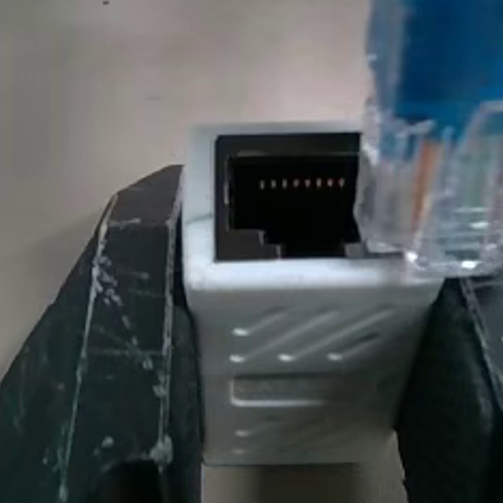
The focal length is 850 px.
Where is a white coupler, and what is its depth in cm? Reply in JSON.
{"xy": [300, 305], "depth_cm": 6.9}
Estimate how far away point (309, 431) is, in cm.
8.1
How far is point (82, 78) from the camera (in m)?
0.126
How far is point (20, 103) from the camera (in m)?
0.121
